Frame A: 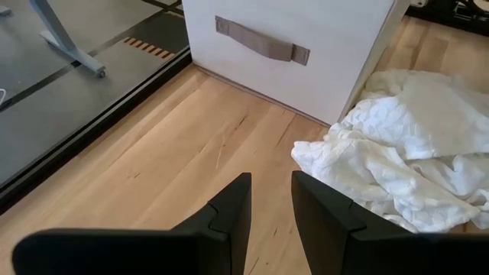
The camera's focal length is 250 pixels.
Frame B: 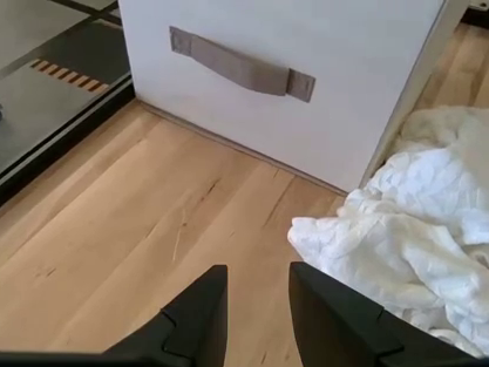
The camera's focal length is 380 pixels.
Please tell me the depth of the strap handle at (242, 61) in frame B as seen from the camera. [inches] 12.7 inches.
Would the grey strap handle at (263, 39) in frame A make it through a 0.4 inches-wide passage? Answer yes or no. No.
